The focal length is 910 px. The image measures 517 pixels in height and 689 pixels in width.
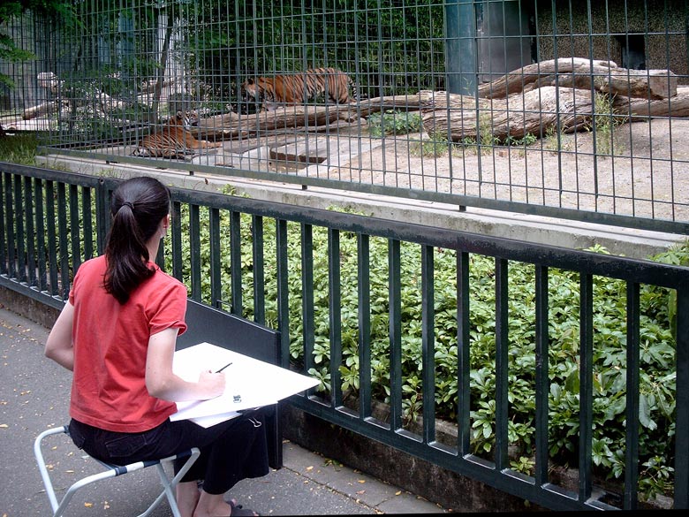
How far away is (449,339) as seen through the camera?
4.18m

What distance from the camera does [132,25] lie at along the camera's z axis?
9133mm

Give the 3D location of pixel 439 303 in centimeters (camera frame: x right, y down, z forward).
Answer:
(48, 23, 459)

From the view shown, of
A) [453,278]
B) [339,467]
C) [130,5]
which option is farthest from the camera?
[130,5]

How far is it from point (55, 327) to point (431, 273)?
1408 mm

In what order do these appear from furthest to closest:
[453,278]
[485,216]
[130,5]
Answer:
[130,5]
[485,216]
[453,278]

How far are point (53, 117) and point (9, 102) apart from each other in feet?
7.46

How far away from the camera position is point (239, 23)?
309 inches

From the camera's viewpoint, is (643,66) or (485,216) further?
(643,66)

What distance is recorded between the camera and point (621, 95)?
327 inches

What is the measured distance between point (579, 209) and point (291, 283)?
6.20ft

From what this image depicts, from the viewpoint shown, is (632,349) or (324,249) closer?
(632,349)

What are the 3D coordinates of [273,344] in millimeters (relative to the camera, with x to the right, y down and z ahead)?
(-308, 371, 3949)

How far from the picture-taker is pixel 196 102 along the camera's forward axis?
8305mm

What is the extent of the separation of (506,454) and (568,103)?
5.29 metres

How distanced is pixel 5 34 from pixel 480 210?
21.5 feet

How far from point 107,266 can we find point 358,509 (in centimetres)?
145

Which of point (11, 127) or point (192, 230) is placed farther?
point (11, 127)

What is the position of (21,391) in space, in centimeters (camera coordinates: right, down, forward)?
(-180, 74, 507)

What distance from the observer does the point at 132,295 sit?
2.95 m

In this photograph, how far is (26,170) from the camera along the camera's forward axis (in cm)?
607

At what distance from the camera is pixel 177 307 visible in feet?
9.59

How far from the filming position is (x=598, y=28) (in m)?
14.6
